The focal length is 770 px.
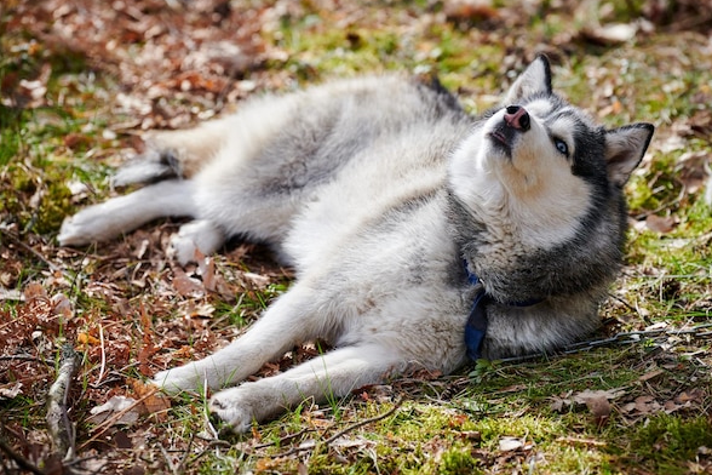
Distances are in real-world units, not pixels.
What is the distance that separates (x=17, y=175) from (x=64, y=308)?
162 centimetres

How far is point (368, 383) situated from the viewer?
3822mm

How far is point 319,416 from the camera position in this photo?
11.8ft

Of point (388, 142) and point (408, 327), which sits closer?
point (408, 327)

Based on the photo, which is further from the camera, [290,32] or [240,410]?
[290,32]

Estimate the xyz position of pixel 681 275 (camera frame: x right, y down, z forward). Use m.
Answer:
(1.89, 0.22, 4.49)

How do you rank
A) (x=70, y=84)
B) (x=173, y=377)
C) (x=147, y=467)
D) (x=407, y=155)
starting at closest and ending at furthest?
(x=147, y=467) < (x=173, y=377) < (x=407, y=155) < (x=70, y=84)

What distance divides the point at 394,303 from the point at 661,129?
329 cm

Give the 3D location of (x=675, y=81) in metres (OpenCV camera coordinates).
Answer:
(2.69, -1.31, 6.50)

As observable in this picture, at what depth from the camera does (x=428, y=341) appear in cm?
388

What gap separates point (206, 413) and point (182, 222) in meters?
2.31

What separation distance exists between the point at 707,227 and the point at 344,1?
5.07 metres

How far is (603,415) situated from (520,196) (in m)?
1.10

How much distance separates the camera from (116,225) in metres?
5.14

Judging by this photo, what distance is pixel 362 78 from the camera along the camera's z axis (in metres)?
5.68

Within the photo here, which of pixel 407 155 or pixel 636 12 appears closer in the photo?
pixel 407 155

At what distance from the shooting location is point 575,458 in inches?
125

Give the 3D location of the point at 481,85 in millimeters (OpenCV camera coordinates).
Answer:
(1141, -1384, 6990)

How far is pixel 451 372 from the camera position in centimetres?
396

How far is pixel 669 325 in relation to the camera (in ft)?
13.8

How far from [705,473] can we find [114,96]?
558cm

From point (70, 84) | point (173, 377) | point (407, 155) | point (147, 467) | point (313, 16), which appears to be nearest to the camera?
point (147, 467)

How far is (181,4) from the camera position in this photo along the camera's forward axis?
8557 millimetres
